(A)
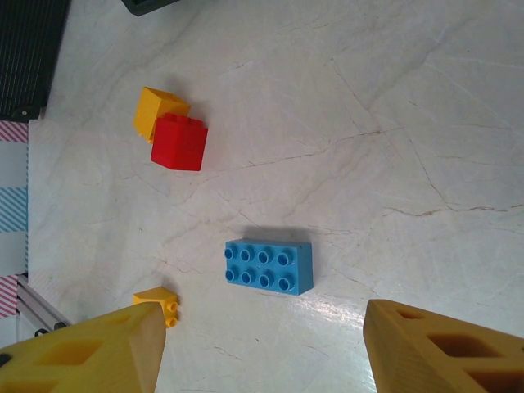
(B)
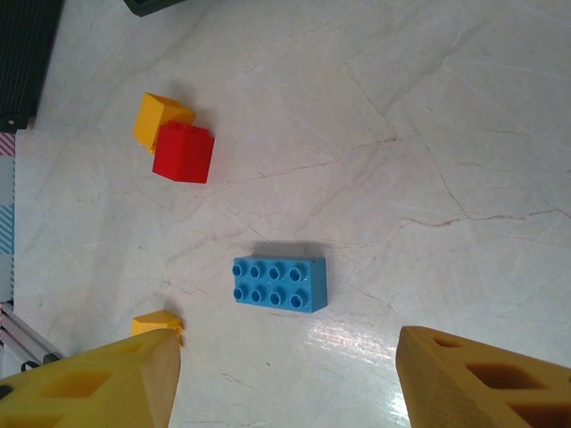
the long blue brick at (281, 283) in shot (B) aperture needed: 3.3 cm
